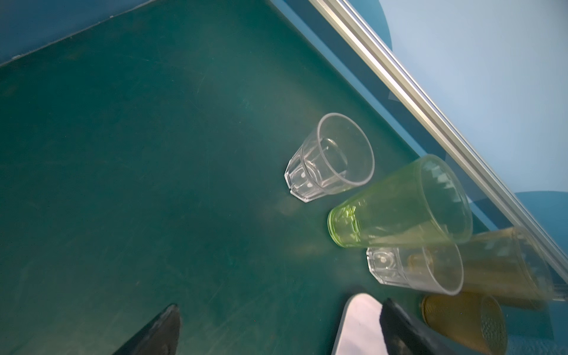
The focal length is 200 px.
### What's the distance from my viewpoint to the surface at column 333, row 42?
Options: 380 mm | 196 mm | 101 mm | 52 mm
380 mm

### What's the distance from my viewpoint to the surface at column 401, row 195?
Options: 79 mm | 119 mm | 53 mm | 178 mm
178 mm

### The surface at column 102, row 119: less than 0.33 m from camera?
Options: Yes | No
Yes

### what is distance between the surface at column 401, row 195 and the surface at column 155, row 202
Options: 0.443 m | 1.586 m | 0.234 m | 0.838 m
0.234 m

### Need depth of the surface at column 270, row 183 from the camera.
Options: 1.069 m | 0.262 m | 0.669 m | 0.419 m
0.262 m

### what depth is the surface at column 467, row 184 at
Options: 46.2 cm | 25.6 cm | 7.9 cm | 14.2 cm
46.2 cm

